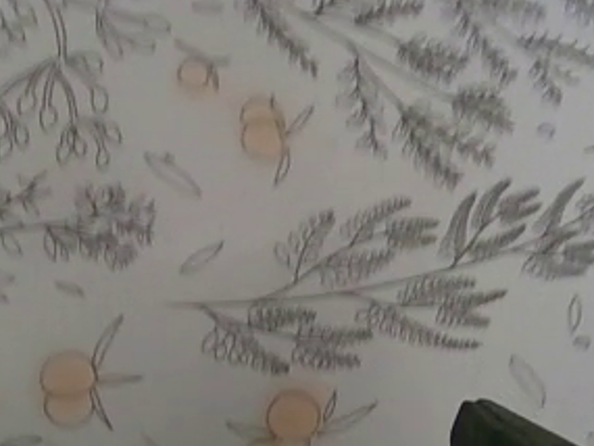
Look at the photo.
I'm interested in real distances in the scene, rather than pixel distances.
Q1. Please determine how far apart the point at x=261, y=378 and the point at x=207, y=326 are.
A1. 16 mm.

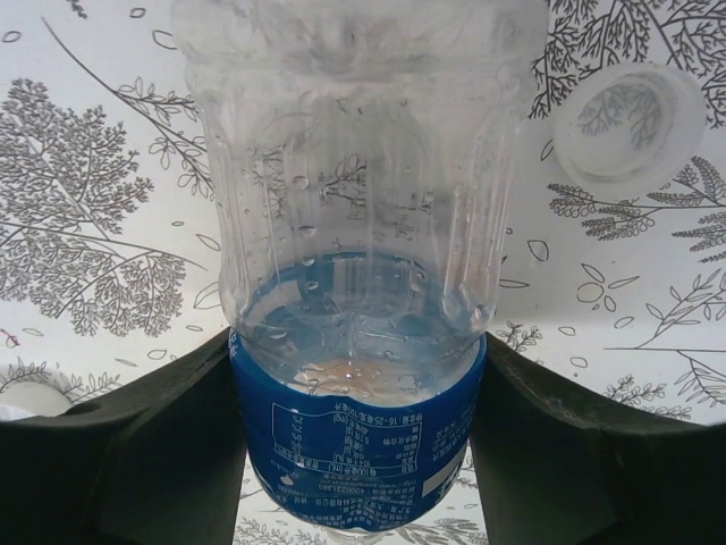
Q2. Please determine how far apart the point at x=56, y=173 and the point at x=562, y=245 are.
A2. 160 mm.

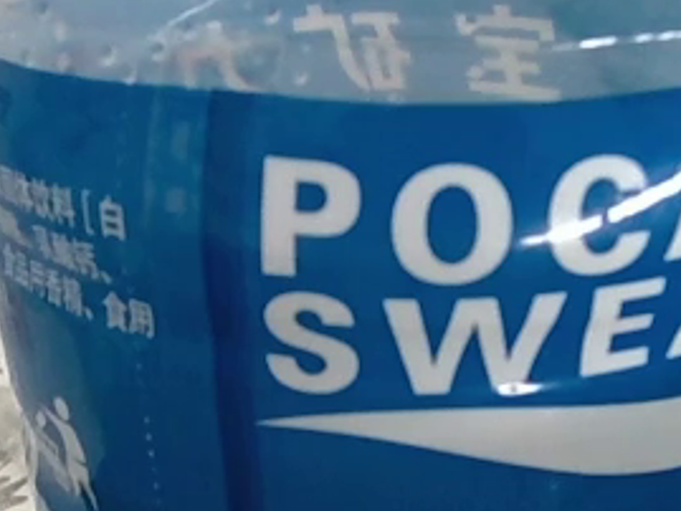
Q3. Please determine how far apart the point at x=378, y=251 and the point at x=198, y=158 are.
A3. 10 mm.

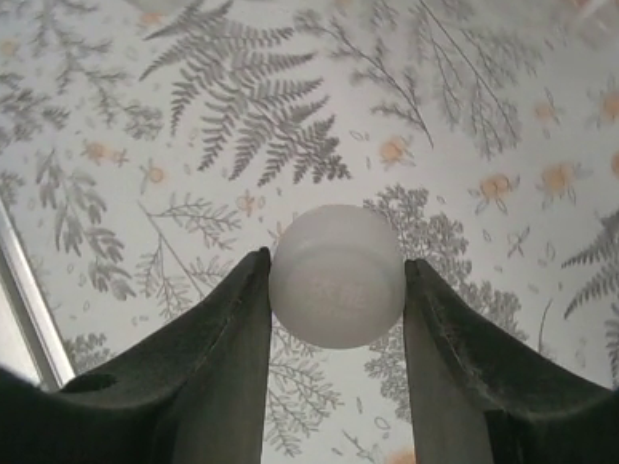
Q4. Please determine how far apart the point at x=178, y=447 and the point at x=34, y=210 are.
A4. 358 mm.

